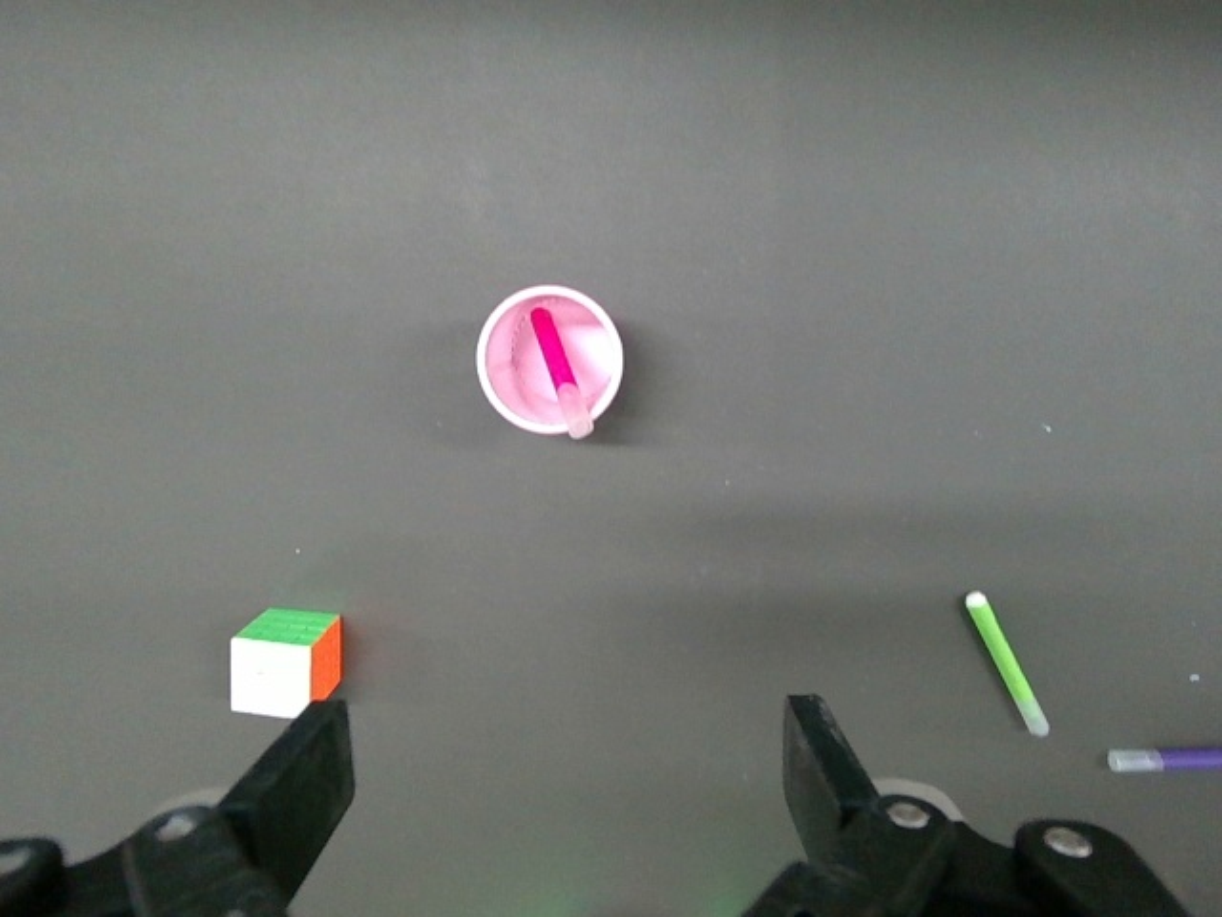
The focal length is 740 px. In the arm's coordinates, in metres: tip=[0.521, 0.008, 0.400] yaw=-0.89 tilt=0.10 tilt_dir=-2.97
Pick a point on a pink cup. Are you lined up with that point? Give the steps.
Pink cup: pixel (516, 381)
Going straight down, the gripper lands at: (630, 453)
Offset right in the image: about -0.077 m
Offset up in the image: about 0.059 m
Image right, in the arm's axes = (cos(yaw), sin(yaw)) = (cos(-0.89), sin(-0.89)) = (0.629, -0.777)
Image up, in the arm's axes = (-sin(yaw), cos(yaw)) = (0.777, 0.629)
Move = offset right * image right + offset up * image up = -0.077 * (0.629, -0.777) + 0.059 * (0.777, 0.629) = (-0.003, 0.097) m
Target = tip + move = (0.521, 0.008) + (-0.003, 0.097) = (0.518, 0.105) m
Length of the move = sqrt((-0.003)^2 + 0.097^2) = 0.097 m
Lined up (within 0.02 m)? 0.097 >= 0.02, so no
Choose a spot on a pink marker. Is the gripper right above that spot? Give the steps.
Pink marker: pixel (569, 400)
Going straight down, the gripper lands at: (630, 453)
Offset right in the image: about -0.034 m
Offset up in the image: about 0.050 m
Image right, in the arm's axes = (cos(yaw), sin(yaw)) = (cos(-0.89), sin(-0.89)) = (0.629, -0.777)
Image up, in the arm's axes = (-sin(yaw), cos(yaw)) = (0.777, 0.629)
Move = offset right * image right + offset up * image up = -0.034 * (0.629, -0.777) + 0.050 * (0.777, 0.629) = (0.017, 0.058) m
Target = tip + move = (0.521, 0.008) + (0.017, 0.058) = (0.538, 0.066) m
Length of the move = sqrt(0.017^2 + 0.058^2) = 0.060 m
Lined up (within 0.02 m)? 0.060 >= 0.02, so no
